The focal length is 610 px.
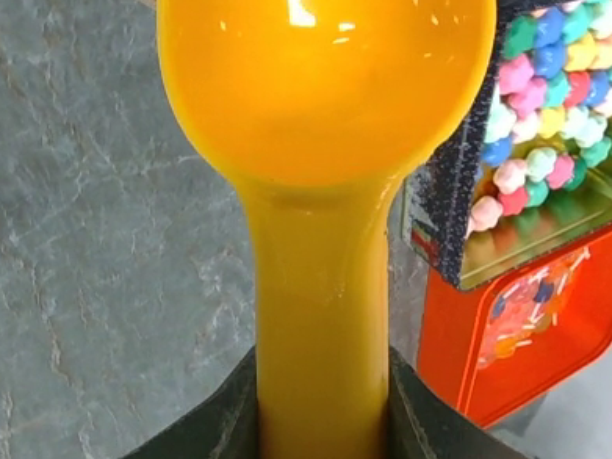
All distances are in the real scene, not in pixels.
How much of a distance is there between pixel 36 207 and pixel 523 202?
29.4 cm

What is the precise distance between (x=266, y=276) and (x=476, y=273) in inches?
11.80

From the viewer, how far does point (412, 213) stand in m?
0.369

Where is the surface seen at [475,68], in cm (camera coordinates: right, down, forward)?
(2.8, -2.7, 10.3)

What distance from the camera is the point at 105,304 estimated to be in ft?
1.003

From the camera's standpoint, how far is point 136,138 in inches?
10.44

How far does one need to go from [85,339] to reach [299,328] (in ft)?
0.789

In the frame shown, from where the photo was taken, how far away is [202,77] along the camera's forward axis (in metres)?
0.105

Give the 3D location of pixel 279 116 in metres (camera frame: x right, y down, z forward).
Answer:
(-0.004, -0.018, 0.100)

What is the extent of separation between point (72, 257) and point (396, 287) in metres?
0.220

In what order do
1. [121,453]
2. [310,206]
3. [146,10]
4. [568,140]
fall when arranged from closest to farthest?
[310,206] → [146,10] → [121,453] → [568,140]

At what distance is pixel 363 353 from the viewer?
104mm

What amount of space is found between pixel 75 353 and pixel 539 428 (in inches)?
24.67

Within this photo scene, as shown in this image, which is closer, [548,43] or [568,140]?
[548,43]

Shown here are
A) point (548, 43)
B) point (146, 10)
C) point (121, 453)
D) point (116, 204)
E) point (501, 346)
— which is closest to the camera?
point (146, 10)

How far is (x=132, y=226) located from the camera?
0.943 feet

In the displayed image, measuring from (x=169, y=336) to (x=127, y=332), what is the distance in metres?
0.025

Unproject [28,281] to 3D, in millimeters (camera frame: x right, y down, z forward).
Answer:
(-124, 23, 277)

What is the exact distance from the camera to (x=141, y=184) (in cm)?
27.8

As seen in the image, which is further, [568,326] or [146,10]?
[568,326]

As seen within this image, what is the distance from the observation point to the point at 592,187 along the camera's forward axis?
43.7cm

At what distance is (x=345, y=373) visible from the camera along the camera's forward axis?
10.2cm

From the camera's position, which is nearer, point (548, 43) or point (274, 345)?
point (274, 345)
